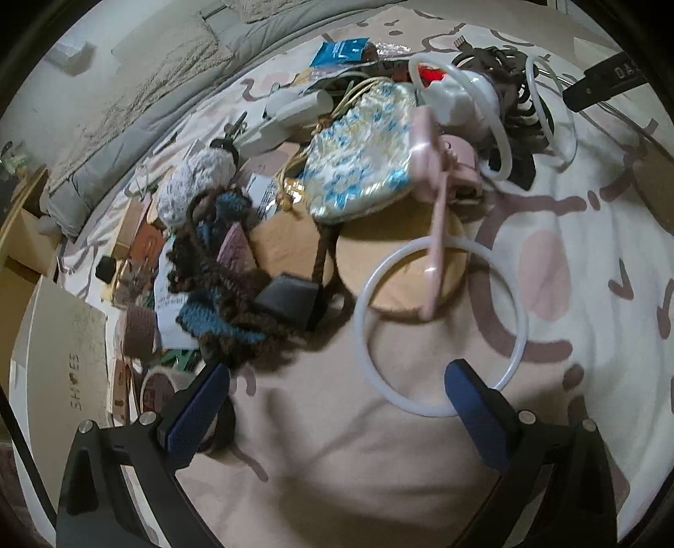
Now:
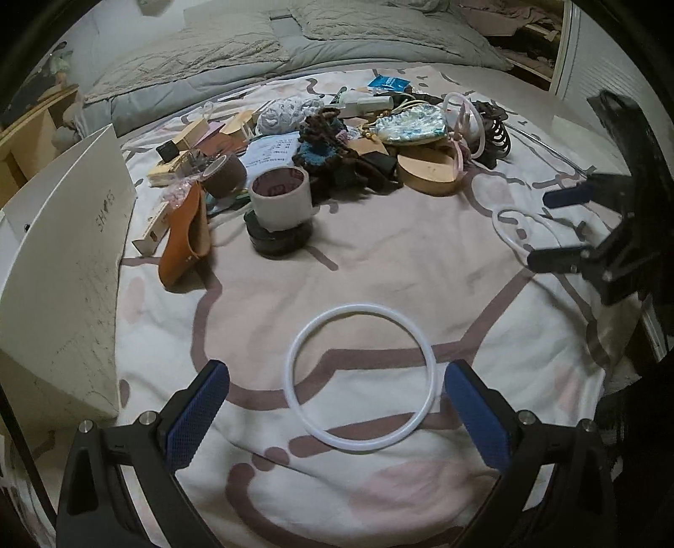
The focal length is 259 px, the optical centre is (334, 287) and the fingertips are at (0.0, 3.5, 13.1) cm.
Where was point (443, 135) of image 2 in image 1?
[408, 188]
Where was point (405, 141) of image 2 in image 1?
[338, 217]
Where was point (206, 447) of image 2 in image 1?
out of view
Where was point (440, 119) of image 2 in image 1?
[406, 128]
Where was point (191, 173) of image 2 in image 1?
[127, 299]
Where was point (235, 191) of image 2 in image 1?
[156, 351]
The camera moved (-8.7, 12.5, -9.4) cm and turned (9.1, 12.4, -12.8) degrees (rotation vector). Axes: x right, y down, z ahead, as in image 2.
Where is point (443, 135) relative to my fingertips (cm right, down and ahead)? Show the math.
In image 1: (408, 188)
Lens distortion: too large to triangulate
Depth by eye ~ 20.2 cm
Right of the camera ~ 10.4 cm
Down from the camera ~ -14.6 cm
Offset = (right, down, depth) - fingertips = (10.4, -14.6, 20.2) - (0.0, 3.5, 13.1) = (10.4, -18.1, 7.1) cm
Would the fingertips close on that exact spot? no
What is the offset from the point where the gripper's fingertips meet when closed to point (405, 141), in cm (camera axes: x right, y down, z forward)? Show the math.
In image 1: (338, 217)
Lens distortion: too large to triangulate
Depth by eye ~ 21.6 cm
Right of the camera ~ 6.9 cm
Down from the camera ~ -14.2 cm
Offset = (right, down, depth) - fingertips = (6.9, -14.2, 21.6) - (0.0, 3.5, 13.1) = (6.9, -17.7, 8.5) cm
Would the fingertips close on that exact spot? no
